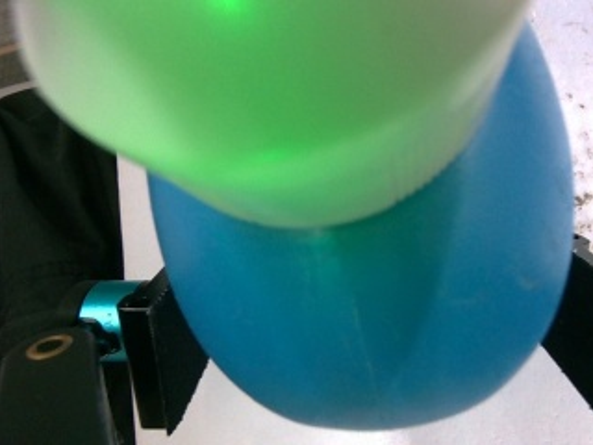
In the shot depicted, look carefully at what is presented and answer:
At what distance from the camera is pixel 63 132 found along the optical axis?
288mm

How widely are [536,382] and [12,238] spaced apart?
0.951 feet

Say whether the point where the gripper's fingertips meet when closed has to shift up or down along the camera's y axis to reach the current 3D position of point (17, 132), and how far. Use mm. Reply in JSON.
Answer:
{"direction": "up", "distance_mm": 66}

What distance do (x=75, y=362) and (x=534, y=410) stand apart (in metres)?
0.186

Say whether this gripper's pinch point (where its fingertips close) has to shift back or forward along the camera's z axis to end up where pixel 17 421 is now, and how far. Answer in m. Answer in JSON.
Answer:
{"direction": "back", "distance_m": 0.058}

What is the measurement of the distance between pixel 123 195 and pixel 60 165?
0.181 feet

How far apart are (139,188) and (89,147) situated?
0.061 m

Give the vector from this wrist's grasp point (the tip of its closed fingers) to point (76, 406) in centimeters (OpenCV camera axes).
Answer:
(-4.7, 1.8, -5.6)

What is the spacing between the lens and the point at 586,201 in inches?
7.28

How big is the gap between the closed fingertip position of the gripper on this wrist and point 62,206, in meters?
0.225

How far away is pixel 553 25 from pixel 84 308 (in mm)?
259

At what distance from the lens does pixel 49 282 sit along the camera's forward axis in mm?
236

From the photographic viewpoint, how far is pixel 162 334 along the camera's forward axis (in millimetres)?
81

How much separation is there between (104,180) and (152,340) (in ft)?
0.744

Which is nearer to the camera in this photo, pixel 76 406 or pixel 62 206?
pixel 76 406

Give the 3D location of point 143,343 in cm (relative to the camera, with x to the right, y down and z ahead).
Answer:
(-2.8, 2.3, 7.8)

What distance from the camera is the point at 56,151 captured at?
0.921 feet

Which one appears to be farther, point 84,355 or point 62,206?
point 62,206

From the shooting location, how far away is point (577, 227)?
18.3cm

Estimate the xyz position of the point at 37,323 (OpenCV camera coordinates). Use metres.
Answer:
(-0.137, 0.054, 0.224)

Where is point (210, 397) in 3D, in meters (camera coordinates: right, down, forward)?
(-0.044, 0.090, 0.210)

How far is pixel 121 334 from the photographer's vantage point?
7.9cm

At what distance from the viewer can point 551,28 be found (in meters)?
0.212

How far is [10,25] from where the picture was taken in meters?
1.313
